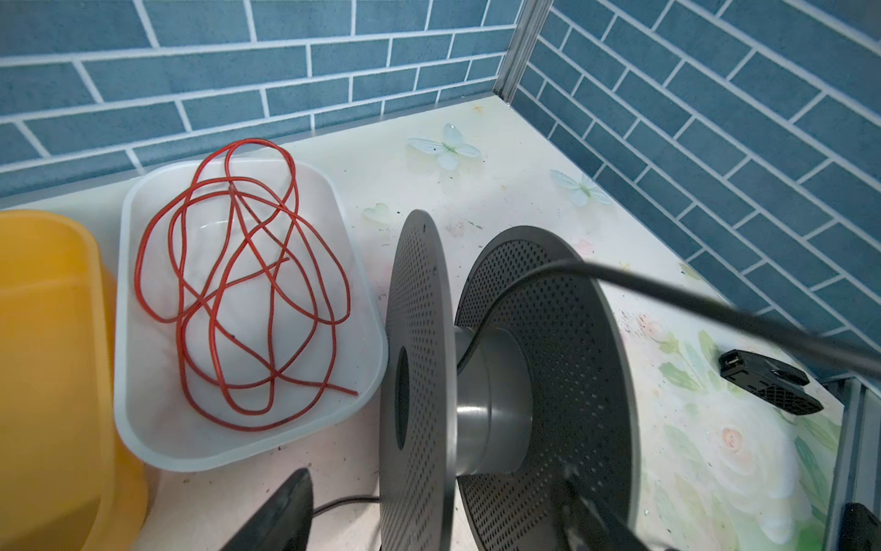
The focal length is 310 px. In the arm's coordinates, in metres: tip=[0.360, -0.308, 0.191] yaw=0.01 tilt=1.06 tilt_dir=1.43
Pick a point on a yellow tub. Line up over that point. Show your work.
Yellow tub: at (71, 477)
Going straight down, the gripper lands at: (422, 481)
Offset right in the picture ≈ -0.197 m
Offset up in the picture ≈ 0.014 m
Picture right, in the arm's axes = (cos(yaw), sin(yaw)) = (cos(0.01), sin(0.01)) = (1.000, 0.010)
Picture up, in the arm's axes = (-sin(yaw), cos(yaw)) = (-0.010, 1.000)
Move = offset right × picture right + offset up × picture up = -0.197 × (1.000, 0.010) + 0.014 × (-0.010, 1.000) = (-0.197, 0.012) m
Target = tip + move = (0.360, -0.308) + (-0.197, 0.012) = (0.163, -0.296) m
Distance to move = √((-0.197)² + 0.012²) = 0.197 m
Lined up to begin with (within 0.02 m)? 0.197 ≥ 0.02, so no
